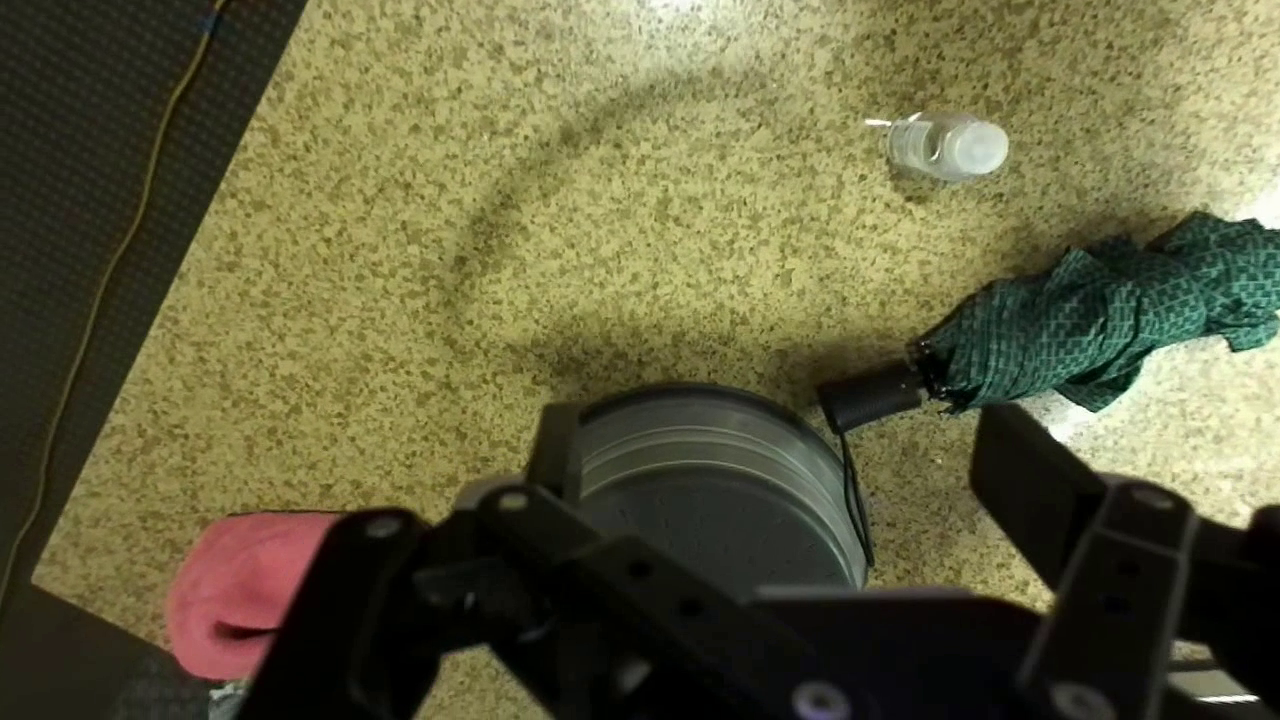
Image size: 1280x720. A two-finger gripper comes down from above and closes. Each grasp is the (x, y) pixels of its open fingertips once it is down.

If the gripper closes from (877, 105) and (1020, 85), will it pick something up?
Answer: No

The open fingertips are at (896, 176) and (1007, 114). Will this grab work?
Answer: Yes

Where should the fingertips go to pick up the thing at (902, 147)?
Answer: [[939, 198], [962, 93]]

